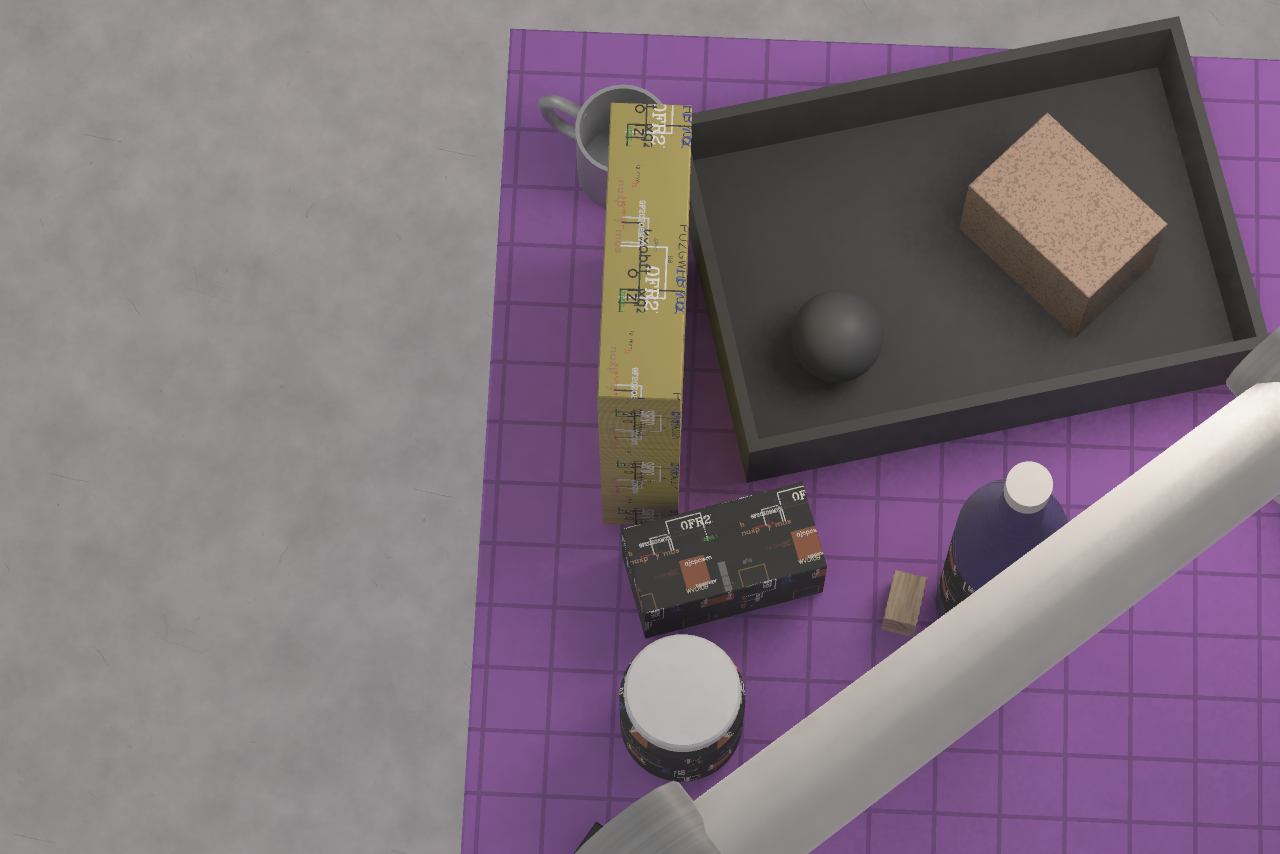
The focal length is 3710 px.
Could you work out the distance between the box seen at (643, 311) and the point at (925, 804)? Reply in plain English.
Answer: distance from the box seen at (643, 311) to the point at (925, 804) is roughly 0.45 meters
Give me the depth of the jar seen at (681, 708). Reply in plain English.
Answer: From the viewpoint of this photo, the jar seen at (681, 708) is 2.53 meters away.
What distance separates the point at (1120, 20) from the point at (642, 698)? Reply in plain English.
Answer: As the crow flies, the point at (1120, 20) to the point at (642, 698) is 1.49 meters.
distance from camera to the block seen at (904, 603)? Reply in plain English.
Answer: The range from the camera to the block seen at (904, 603) is 2.62 meters.
